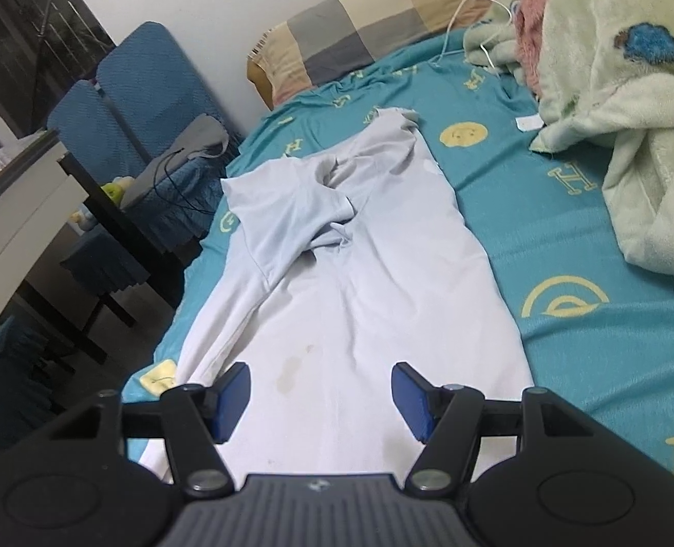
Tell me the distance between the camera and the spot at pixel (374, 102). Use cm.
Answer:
around 66.6 centimetres
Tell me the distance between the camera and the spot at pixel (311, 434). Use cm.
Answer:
around 25.2 centimetres
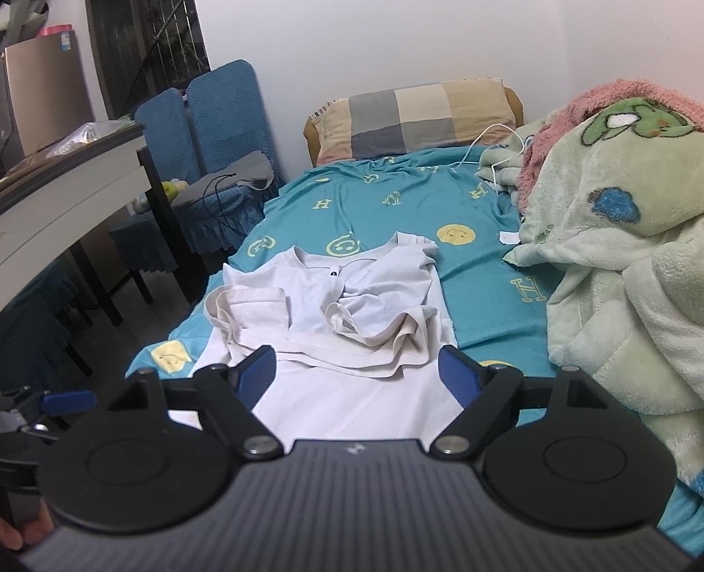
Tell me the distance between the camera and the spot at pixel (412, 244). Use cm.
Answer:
around 46.7 centimetres
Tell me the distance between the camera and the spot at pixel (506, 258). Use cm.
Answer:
around 46.3 centimetres
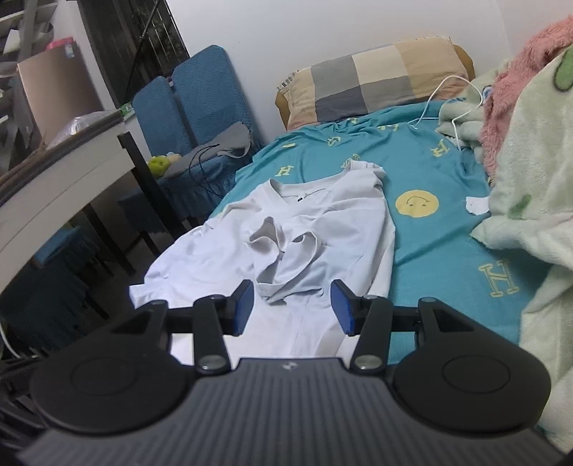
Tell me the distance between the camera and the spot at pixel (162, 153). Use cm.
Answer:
around 140.3 centimetres
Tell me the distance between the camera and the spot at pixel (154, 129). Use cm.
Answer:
around 133.9 centimetres
